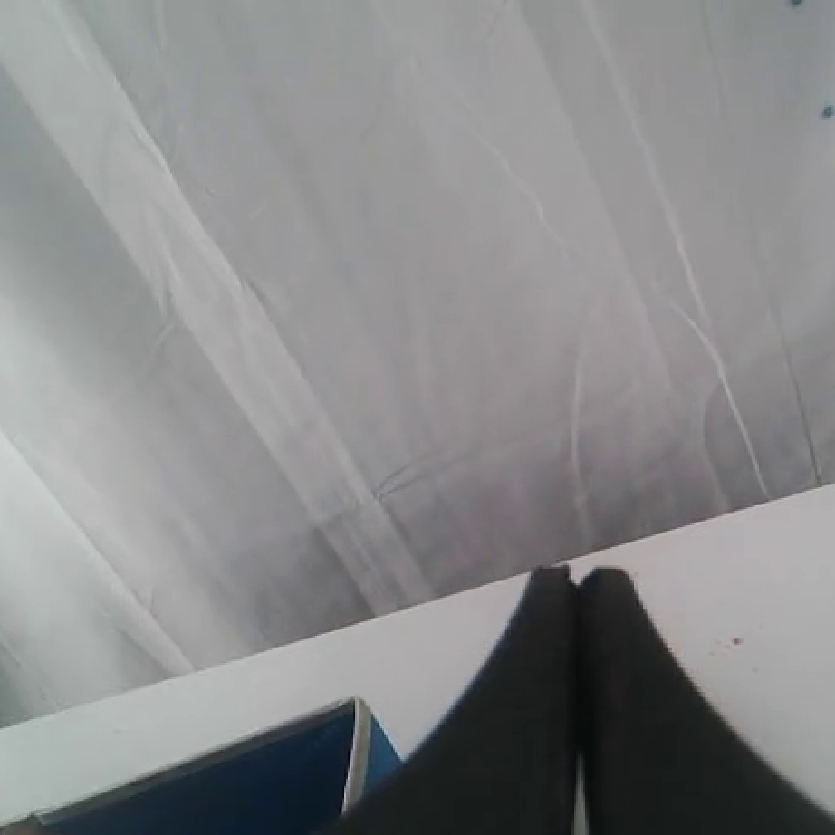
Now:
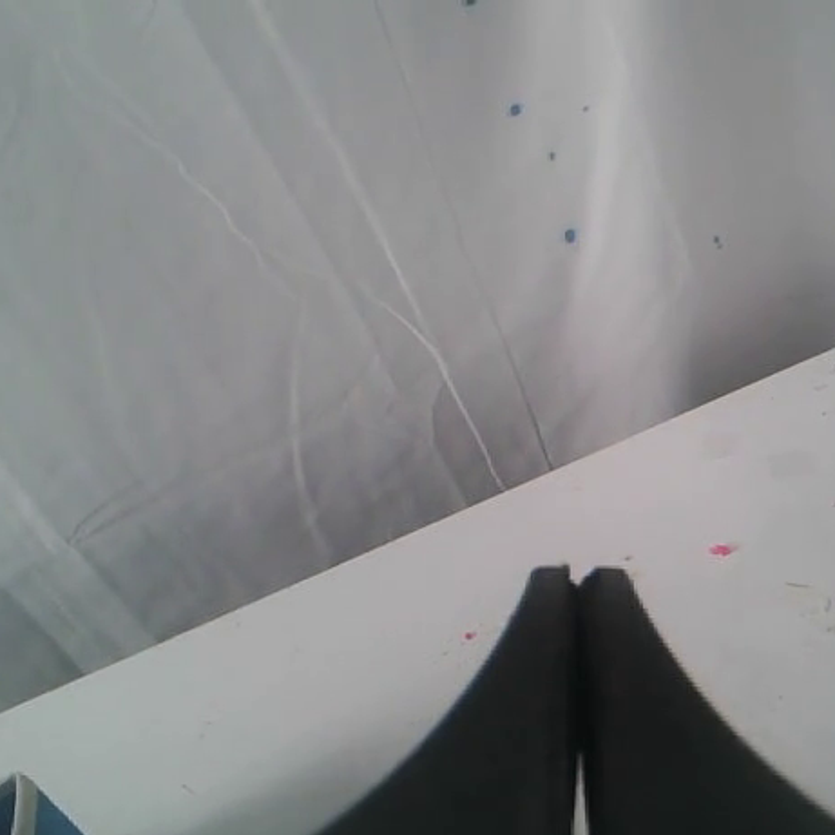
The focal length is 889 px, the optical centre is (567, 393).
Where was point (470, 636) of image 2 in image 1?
[737, 641]
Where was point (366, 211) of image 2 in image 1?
[666, 211]
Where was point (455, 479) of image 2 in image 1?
[719, 479]
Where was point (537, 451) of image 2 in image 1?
[806, 461]
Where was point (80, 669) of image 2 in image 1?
[371, 607]
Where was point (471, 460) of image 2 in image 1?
[738, 463]
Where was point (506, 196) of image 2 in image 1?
[807, 200]
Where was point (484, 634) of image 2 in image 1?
[750, 642]
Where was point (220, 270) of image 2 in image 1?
[526, 262]
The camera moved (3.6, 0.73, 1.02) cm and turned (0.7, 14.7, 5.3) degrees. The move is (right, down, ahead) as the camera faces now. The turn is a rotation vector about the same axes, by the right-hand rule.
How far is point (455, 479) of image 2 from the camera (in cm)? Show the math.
Same point in image 1: (719, 479)
Lens distortion: small
Without the rotation = (719, 479) rotated by (-0.7, -14.7, -5.3) degrees = (497, 485)
Shift in x = 497 - 455 = 42 px
Pixels from centre = 497 - 567 = -70 px
Depth = (focal length × move right - pixels from centre × move ahead) / shift = (889 × 3.6 - (-70) × 1.02) / 42 = (3200.4 - (-71.4)) / 42 = 3271.8 / 42 = 77.9 cm
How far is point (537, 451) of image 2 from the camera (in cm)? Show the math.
Same point in image 1: (806, 461)
Lens distortion: small
Without the rotation = (806, 461) rotated by (-0.7, -14.7, -5.3) degrees = (578, 458)
Shift in x = 578 - 537 = 41 px
Pixels from centre = 578 - 567 = 11 px
Depth = (focal length × move right - pixels from centre × move ahead) / shift = (889 × 3.6 - 11 × 1.02) / 41 = (3200.4 - 11.22) / 41 = 3189.18 / 41 = 77.8 cm
